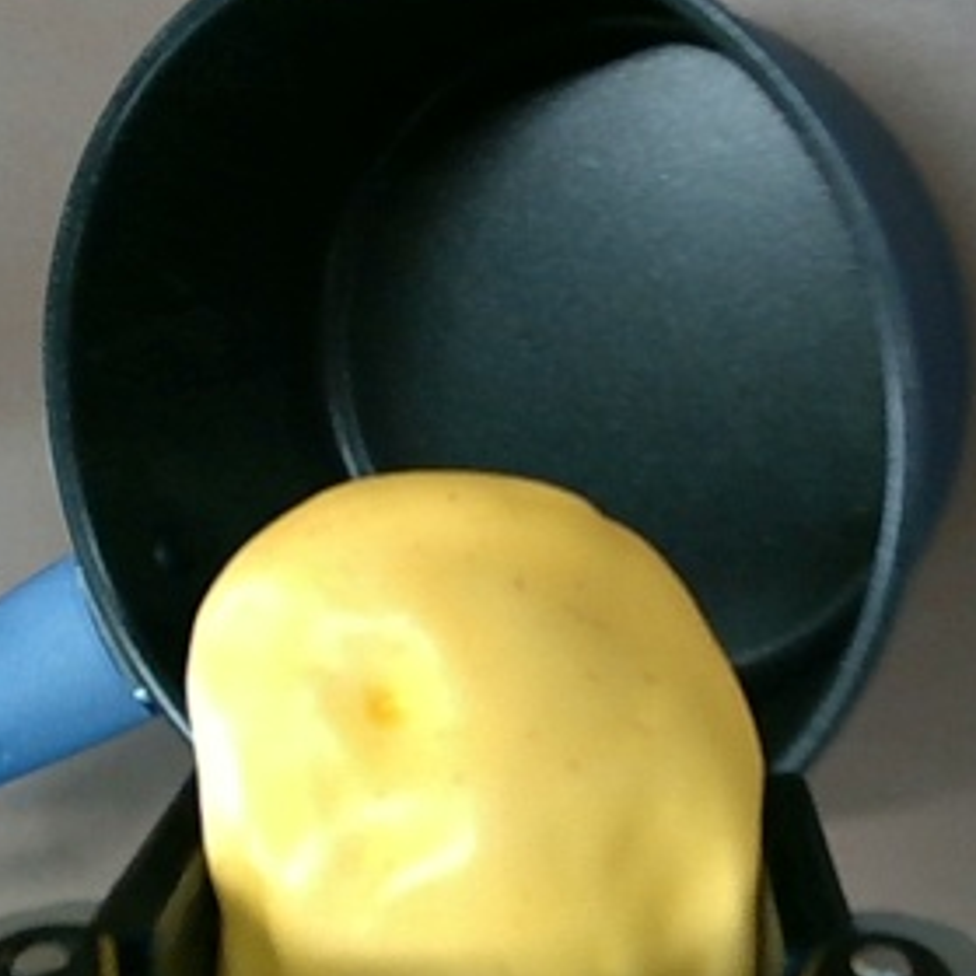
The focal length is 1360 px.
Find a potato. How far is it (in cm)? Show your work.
Location: (481, 816)
Edges: (203, 847), (762, 811)
Size in pixels = √((762 - 203)² + (847 - 811)²) = 560 px
True size ≈ 5.7 cm
Depth = focal length · true size / size in pixels = 1360 · 5.7 / 560 = 13.8 cm
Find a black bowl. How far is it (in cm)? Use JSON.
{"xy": [515, 323], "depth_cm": 31.3}
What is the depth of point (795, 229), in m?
0.285
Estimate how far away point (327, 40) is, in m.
0.266
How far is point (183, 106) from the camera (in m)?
0.257
